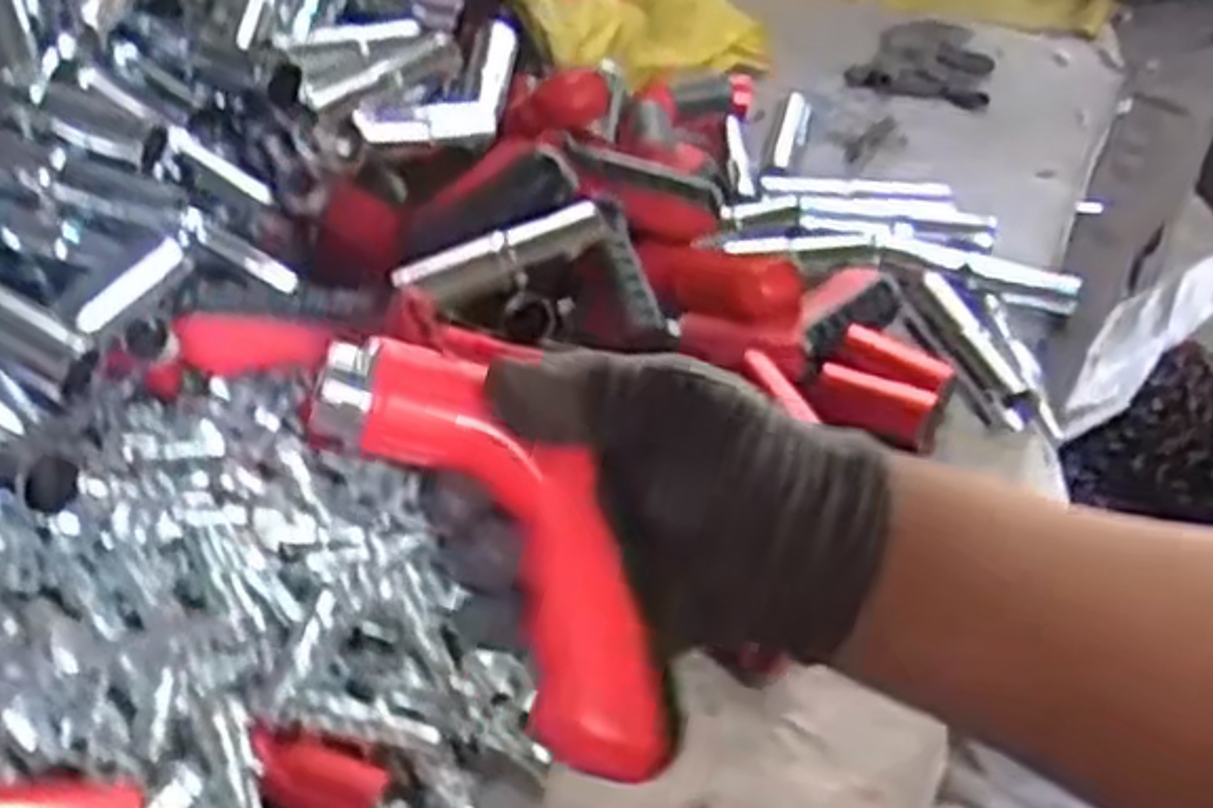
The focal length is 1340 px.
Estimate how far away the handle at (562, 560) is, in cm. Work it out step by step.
Edge pixels: (335, 341), (655, 776)
Actual size ≈ 14.5 cm
Apparent size = √((655 - 335)² + (776 - 341)²) = 540 px
Depth = focal length · actual size / apparent size = 1340 · 14.5 / 540 = 36.0 cm
